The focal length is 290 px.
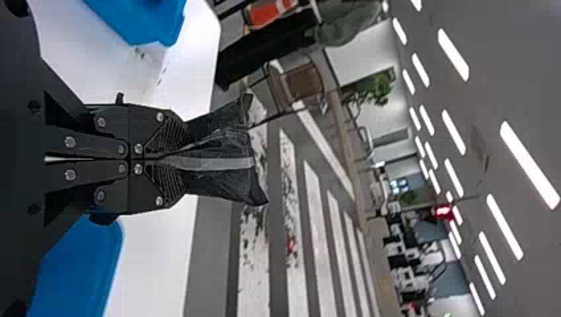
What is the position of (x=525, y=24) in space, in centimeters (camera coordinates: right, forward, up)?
(241.1, 285.9, 133.4)

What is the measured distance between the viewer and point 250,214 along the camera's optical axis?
2197 millimetres

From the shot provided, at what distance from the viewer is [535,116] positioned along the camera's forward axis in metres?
3.21

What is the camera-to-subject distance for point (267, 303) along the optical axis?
202.9 centimetres

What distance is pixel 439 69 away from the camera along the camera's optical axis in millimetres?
6335

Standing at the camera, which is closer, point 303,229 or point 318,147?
point 303,229

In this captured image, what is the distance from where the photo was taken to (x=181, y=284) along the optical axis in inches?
17.08

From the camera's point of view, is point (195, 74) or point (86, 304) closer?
point (86, 304)

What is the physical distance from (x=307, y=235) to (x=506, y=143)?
335.6 cm

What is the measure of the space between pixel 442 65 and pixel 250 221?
5.80 metres

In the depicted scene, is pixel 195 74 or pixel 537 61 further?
pixel 537 61

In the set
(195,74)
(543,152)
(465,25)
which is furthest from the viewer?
(465,25)

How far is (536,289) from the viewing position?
4.84 meters

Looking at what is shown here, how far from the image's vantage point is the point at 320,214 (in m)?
3.85

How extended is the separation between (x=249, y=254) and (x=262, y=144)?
3.756 ft

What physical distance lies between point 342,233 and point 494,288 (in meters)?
5.90

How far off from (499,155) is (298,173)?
136.09 inches

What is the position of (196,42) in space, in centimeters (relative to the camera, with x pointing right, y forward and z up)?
(-21.7, 70.3, 28.2)

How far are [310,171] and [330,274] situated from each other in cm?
136.7

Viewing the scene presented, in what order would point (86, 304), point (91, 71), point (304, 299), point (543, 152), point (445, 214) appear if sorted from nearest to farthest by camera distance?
1. point (86, 304)
2. point (91, 71)
3. point (304, 299)
4. point (543, 152)
5. point (445, 214)

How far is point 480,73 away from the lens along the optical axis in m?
4.28

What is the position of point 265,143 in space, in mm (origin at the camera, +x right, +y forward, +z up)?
(-197, 2881, 140)

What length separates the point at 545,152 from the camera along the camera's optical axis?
323.1 cm
